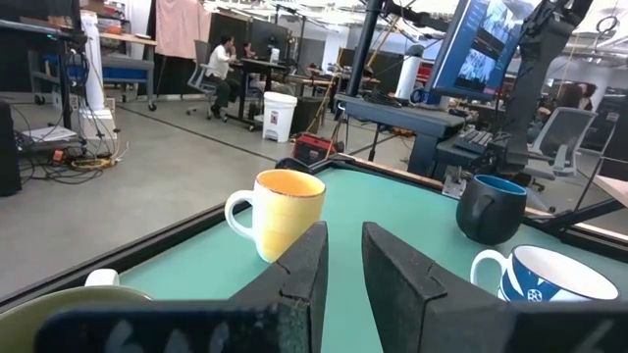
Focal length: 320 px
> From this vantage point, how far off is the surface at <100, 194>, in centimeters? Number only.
232.9
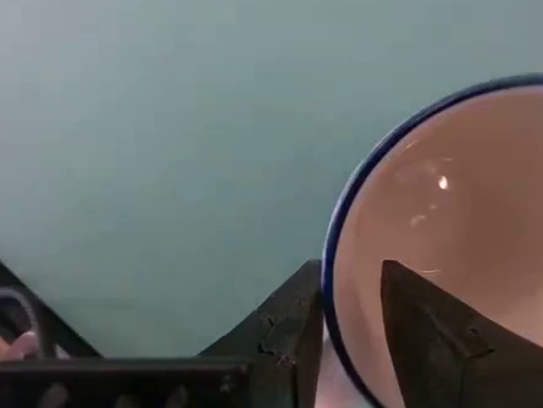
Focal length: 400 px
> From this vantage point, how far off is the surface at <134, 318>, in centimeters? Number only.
21.2
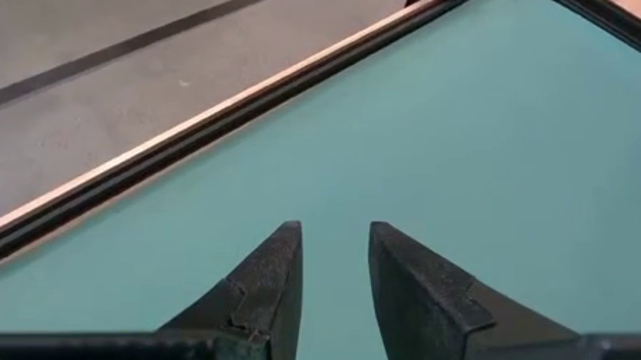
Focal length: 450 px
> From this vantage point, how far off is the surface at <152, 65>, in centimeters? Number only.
170.7
